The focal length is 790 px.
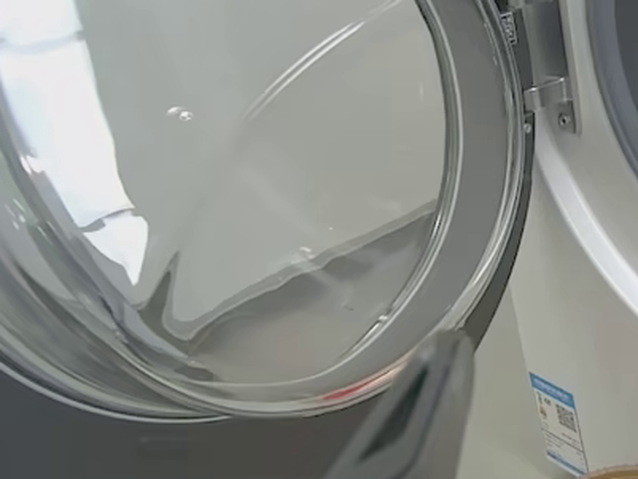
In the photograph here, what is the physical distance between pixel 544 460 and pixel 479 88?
47.3cm

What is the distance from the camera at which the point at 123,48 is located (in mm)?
396

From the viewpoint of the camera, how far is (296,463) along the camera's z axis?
0.446 metres

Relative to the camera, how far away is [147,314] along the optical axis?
0.406 m

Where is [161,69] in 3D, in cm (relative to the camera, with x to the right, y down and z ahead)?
(-6.6, -7.4, 40.5)

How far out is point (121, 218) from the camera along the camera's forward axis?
40.1 cm

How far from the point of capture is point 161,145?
40.9cm

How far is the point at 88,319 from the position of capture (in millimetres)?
396

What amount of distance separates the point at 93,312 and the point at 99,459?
0.222 ft

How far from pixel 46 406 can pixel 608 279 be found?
0.359 meters

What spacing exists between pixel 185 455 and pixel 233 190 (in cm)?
13.3

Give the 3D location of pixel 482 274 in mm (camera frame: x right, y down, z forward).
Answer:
(98, 20, 493)

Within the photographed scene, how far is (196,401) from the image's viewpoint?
41.5 cm

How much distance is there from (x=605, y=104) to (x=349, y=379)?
25.1 centimetres

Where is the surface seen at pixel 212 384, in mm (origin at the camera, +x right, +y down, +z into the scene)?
(-51, 72, 417)

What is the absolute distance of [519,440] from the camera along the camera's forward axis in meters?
0.864

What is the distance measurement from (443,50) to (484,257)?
0.126 metres

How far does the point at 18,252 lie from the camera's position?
0.384 meters
